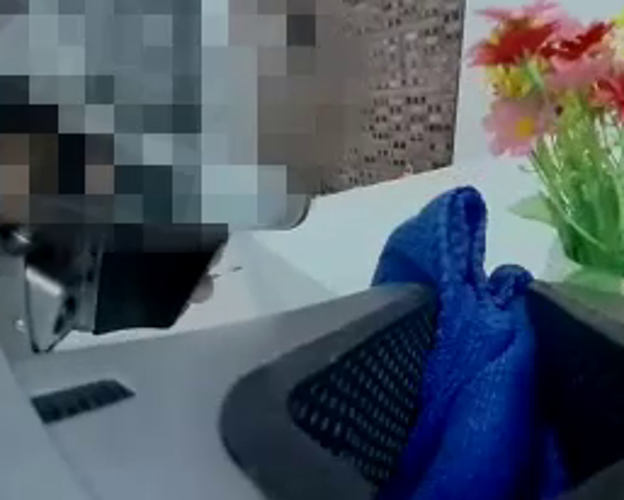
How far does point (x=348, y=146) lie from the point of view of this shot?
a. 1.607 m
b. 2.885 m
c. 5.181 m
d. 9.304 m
b. 2.885 m
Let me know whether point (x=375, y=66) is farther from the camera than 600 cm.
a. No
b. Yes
a. No
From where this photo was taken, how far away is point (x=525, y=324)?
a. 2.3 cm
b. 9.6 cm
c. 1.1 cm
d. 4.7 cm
b. 9.6 cm
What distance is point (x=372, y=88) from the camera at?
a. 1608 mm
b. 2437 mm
b. 2437 mm
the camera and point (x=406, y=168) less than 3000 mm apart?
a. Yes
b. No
a. Yes
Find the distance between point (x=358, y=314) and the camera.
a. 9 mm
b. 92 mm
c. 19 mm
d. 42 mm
b. 92 mm
